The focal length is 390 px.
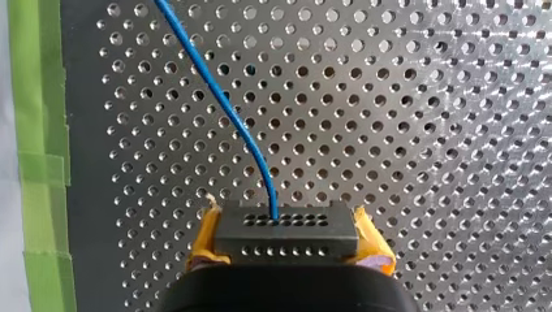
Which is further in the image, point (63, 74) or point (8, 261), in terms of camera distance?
point (8, 261)

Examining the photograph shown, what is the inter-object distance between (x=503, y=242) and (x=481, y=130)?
0.100 metres

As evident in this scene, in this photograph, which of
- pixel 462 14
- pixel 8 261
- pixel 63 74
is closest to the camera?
pixel 462 14

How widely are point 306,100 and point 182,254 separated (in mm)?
174

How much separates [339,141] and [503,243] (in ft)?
0.547

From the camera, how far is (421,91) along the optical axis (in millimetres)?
300

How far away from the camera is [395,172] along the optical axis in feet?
1.058

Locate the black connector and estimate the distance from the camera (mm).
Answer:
(287, 230), 112 mm

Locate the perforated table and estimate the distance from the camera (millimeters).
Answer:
(422,130), 307 millimeters

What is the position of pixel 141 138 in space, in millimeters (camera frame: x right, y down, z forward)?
(-110, -23, 316)

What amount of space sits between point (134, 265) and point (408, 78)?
0.279 metres

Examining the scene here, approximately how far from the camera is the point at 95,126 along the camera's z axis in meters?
0.314

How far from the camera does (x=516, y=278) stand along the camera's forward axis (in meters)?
0.344

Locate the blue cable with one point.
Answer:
(221,98)

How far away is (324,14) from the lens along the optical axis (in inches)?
11.23

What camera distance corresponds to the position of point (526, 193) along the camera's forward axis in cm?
31.9

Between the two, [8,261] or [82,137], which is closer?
[82,137]

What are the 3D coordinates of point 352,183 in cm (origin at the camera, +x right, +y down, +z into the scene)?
(6.1, 1.4, 32.2)

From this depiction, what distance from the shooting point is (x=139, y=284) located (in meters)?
0.355

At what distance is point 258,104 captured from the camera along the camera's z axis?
0.305 metres
